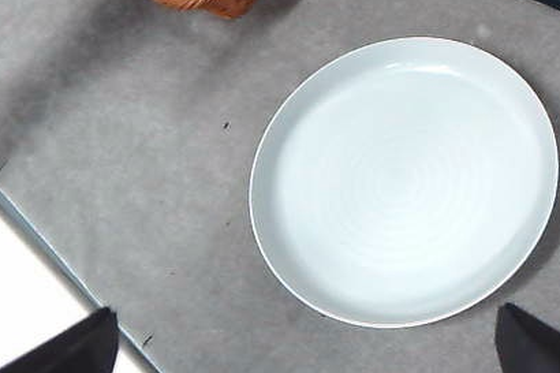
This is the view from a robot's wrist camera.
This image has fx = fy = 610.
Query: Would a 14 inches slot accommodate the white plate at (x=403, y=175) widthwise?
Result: yes
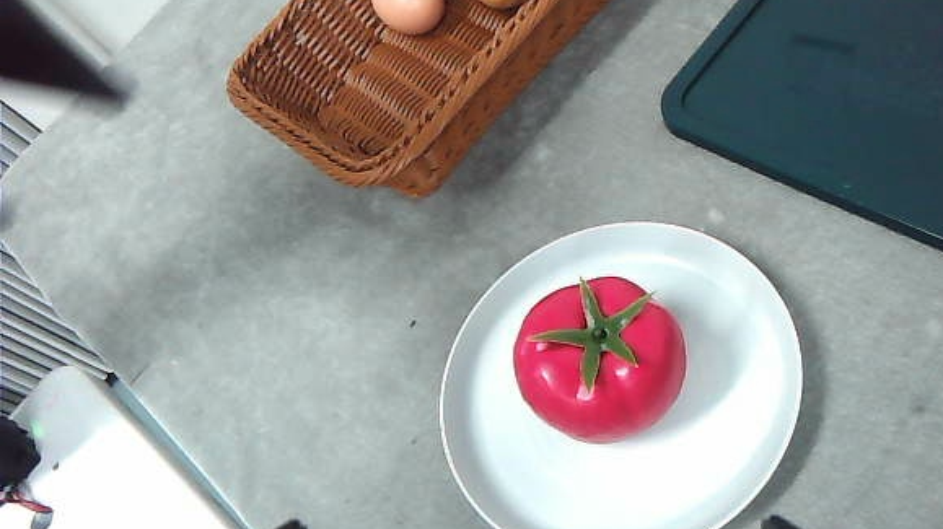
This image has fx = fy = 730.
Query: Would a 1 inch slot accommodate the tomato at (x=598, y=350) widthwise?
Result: no
